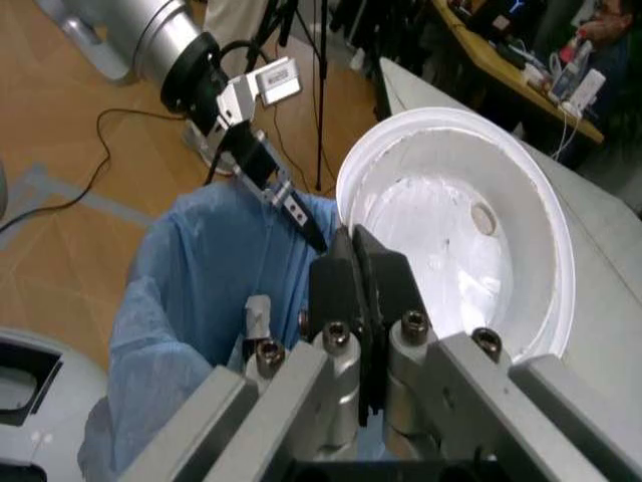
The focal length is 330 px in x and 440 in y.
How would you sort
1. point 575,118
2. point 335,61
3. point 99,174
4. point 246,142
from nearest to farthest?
point 246,142 → point 99,174 → point 575,118 → point 335,61

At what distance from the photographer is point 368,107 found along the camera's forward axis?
97.62 inches

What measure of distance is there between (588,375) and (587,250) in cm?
28.8

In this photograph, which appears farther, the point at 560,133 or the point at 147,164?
the point at 560,133

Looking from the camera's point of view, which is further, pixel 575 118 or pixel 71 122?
pixel 575 118

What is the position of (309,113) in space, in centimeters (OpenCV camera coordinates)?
(-5.4, -59.5, 203.7)

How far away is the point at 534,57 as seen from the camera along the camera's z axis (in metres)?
1.705

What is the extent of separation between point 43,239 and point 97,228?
0.135m

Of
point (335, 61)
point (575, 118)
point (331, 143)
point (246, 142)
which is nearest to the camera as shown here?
point (246, 142)

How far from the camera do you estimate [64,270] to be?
0.909m

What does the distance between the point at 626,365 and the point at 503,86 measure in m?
1.263

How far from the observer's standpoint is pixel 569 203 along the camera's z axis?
67.7 centimetres

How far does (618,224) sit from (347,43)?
236.2cm

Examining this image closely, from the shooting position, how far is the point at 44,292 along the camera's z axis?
2.817 feet

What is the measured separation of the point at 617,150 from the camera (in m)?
2.213

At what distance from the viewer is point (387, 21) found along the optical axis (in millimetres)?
2471

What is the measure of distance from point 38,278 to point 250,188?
889mm

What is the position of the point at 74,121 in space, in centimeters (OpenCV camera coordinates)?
(-92.0, -33.6, 121.1)

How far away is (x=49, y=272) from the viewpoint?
0.889 m

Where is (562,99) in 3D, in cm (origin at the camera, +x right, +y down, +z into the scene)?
(116.5, -49.9, 152.9)

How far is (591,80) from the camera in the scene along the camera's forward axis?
56.89 inches

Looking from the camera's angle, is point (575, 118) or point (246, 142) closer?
point (246, 142)

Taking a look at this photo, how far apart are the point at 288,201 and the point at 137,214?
3.159 ft
